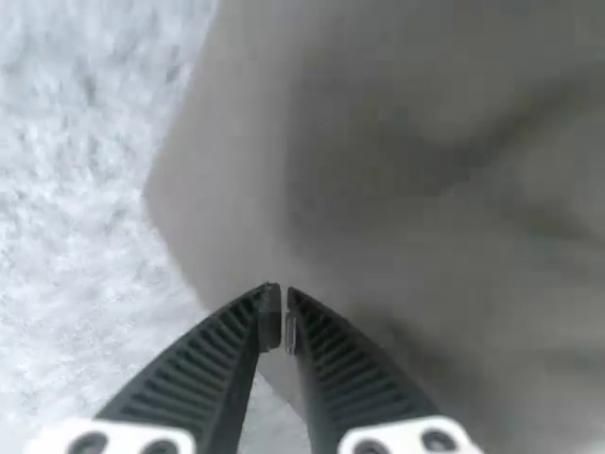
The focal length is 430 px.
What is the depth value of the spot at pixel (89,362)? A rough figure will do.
Approximately 23 centimetres.
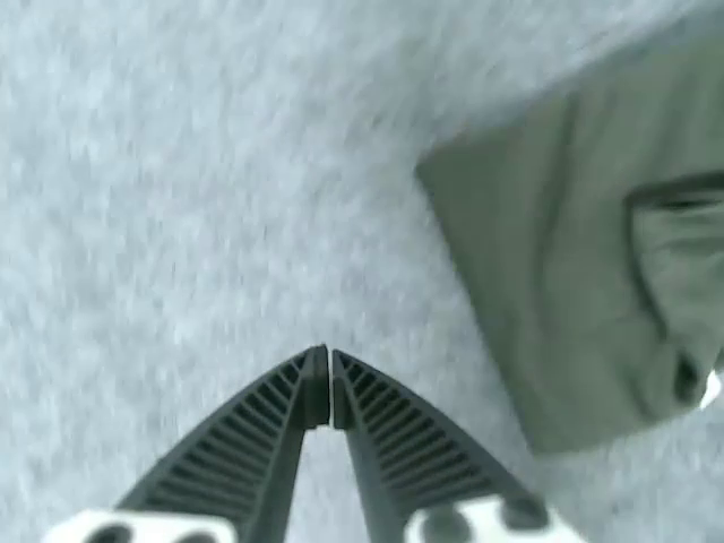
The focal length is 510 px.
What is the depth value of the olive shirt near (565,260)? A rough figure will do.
Approximately 25 centimetres.
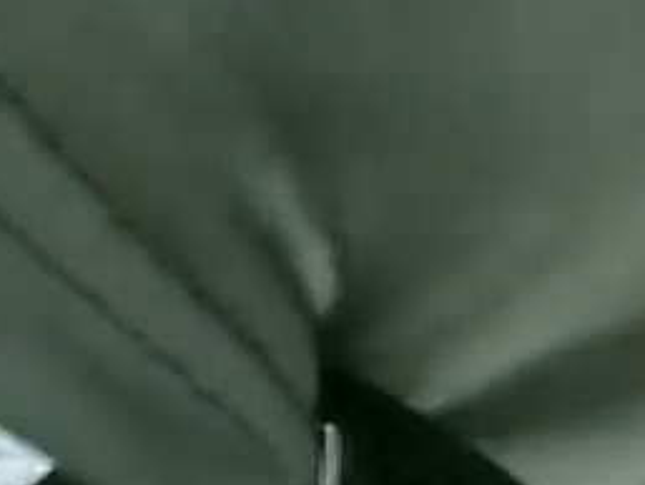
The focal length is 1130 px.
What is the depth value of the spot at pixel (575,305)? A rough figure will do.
Approximately 12 centimetres.
